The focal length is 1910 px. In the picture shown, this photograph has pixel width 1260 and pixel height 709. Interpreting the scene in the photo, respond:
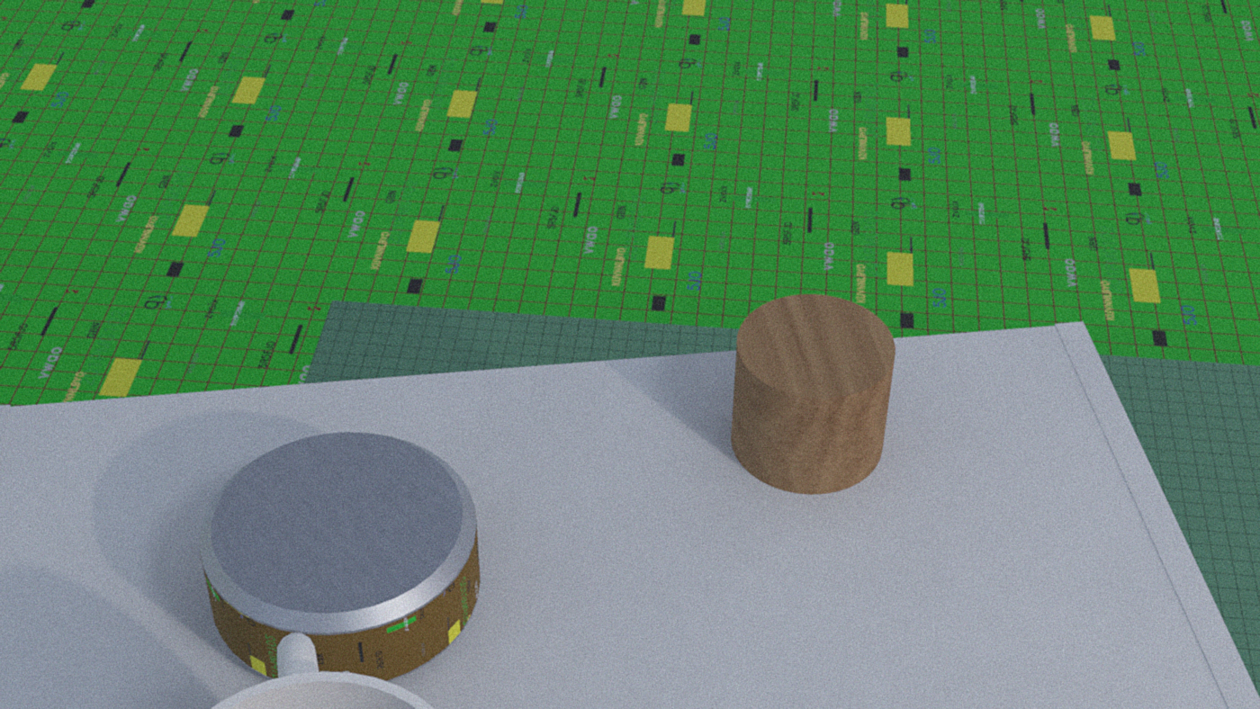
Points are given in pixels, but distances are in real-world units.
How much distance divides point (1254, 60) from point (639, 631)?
224.8 centimetres

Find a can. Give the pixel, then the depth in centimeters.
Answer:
(343, 555), 57.8 centimeters

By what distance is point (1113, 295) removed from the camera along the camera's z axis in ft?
7.350

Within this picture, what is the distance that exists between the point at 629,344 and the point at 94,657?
674 millimetres

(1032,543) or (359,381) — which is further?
(359,381)

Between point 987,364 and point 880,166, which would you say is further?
point 880,166

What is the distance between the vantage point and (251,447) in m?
0.662

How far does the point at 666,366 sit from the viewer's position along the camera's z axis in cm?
69.6

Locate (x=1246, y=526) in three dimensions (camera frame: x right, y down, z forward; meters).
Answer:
(0.361, 0.101, 1.120)

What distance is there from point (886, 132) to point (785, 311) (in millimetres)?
1877

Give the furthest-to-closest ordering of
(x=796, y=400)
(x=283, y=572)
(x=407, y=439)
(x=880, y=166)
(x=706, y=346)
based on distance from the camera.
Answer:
(x=880, y=166), (x=706, y=346), (x=407, y=439), (x=796, y=400), (x=283, y=572)

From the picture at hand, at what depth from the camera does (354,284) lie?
224.3 cm

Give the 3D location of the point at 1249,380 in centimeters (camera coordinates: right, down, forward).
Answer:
(39.4, 1.6, 121.7)

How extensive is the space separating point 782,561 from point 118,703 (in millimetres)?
213

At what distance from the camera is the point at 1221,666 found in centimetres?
59.3

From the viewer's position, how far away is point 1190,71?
2.601 meters

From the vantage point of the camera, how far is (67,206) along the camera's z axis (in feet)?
7.715

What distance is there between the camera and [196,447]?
2.172ft
